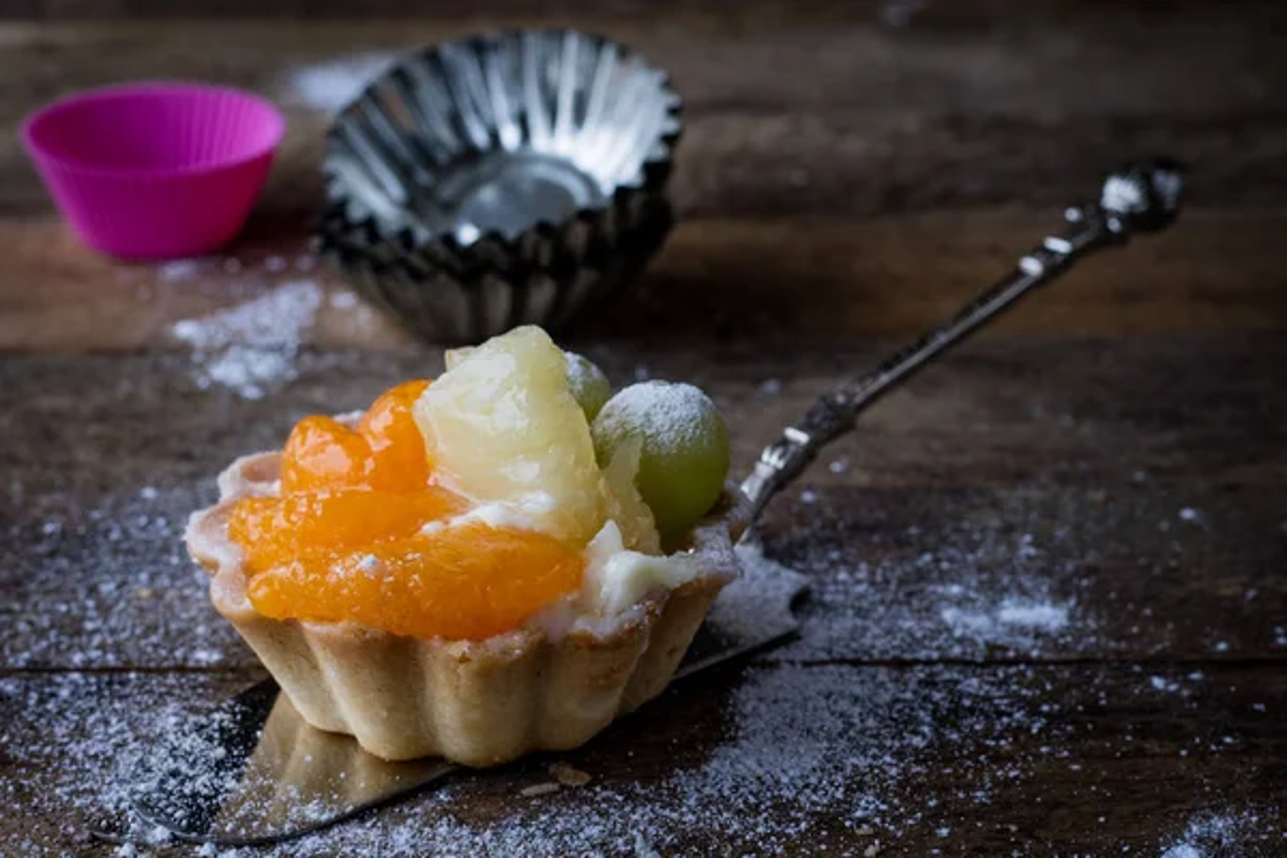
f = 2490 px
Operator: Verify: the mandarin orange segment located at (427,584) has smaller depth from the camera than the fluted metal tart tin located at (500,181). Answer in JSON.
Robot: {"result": true}
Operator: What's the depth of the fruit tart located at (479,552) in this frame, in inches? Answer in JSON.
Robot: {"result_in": 14.2}
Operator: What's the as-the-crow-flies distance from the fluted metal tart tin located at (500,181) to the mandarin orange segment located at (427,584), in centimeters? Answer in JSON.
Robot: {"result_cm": 19.9}
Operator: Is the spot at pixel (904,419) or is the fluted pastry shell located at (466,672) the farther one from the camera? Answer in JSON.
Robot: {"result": "spot at pixel (904,419)"}
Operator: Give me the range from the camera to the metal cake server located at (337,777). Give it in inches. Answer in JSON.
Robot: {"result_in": 15.0}
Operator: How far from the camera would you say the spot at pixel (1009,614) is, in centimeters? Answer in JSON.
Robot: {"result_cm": 42.3}
